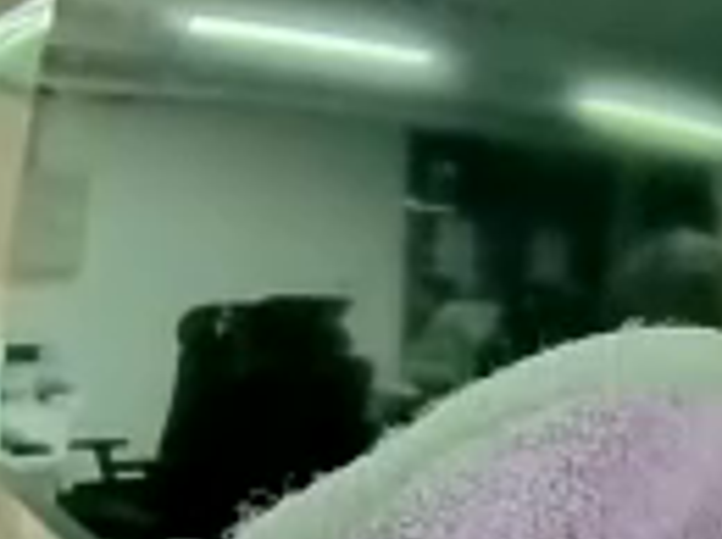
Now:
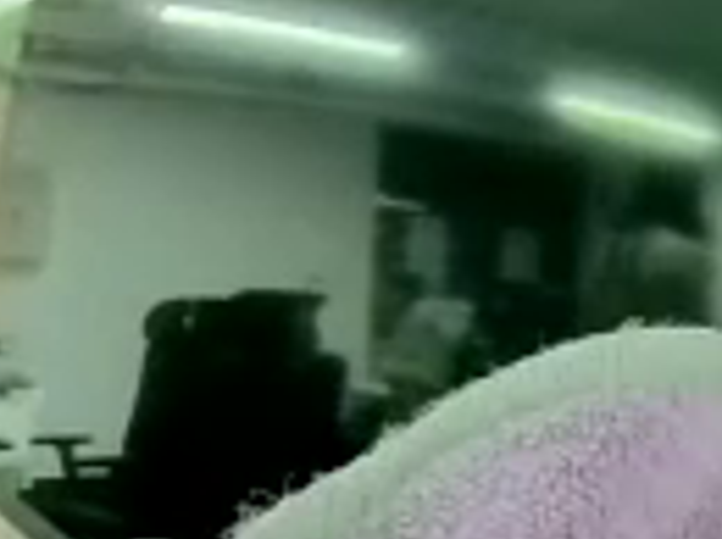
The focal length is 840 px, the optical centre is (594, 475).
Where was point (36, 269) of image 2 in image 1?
[71, 277]
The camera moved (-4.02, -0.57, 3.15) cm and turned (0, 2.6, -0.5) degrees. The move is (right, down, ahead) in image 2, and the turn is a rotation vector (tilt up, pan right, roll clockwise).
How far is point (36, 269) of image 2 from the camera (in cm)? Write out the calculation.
Same point in image 1: (71, 277)
Lens distortion: too large to triangulate
Depth by eye ≈ 39.0 cm
